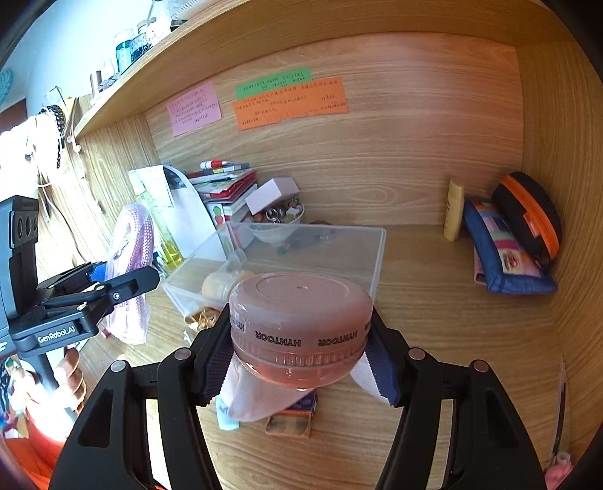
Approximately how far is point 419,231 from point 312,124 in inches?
10.36

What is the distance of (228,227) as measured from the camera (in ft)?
1.241

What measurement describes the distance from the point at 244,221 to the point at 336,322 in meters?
0.360

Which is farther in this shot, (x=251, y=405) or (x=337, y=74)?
(x=337, y=74)

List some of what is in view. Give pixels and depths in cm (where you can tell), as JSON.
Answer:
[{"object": "clear bin", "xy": [302, 245]}, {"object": "round pink jar", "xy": [300, 320], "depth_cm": 7.4}, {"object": "desk", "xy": [452, 320], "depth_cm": 22.3}]

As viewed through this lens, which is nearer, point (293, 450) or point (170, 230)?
point (293, 450)

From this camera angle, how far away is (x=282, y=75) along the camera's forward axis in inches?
12.05

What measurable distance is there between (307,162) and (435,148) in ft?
0.740

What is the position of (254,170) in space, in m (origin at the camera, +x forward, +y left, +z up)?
(0.424, 0.083, 0.155)

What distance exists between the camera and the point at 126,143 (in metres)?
0.385

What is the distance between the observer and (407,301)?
0.266 metres

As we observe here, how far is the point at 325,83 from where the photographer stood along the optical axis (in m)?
0.298

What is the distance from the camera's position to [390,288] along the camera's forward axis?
0.956 ft

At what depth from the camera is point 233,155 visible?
432mm

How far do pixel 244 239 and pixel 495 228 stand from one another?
40.0cm

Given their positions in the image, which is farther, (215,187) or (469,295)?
(215,187)

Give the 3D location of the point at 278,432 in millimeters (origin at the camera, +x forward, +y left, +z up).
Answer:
(162, 18, -163)

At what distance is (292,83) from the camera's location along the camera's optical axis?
1.019 feet
